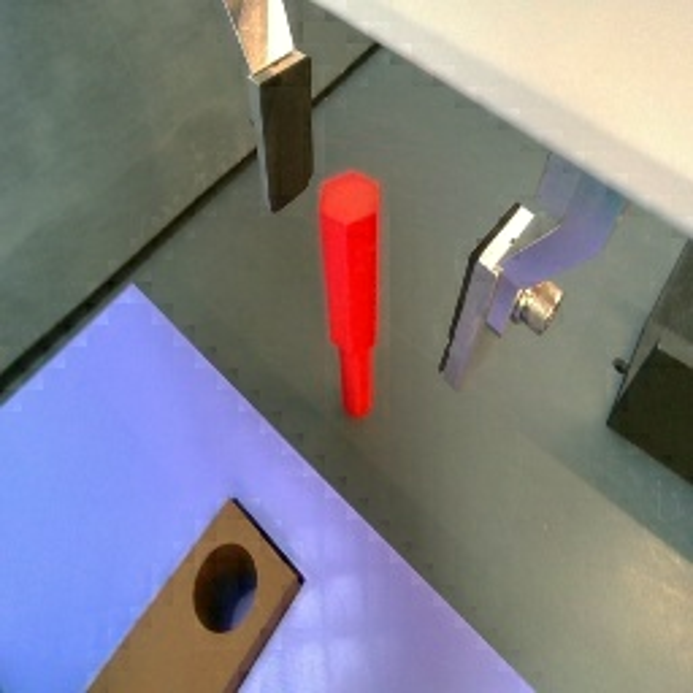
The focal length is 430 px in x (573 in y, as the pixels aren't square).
the spot at pixel [263, 504] z-depth: 14.6 cm
3D dist the spot at pixel [263, 504] to the spot at pixel [285, 374]: 9.5 cm
range the spot at pixel [534, 461] to the spot at pixel [266, 431]: 13.0 cm
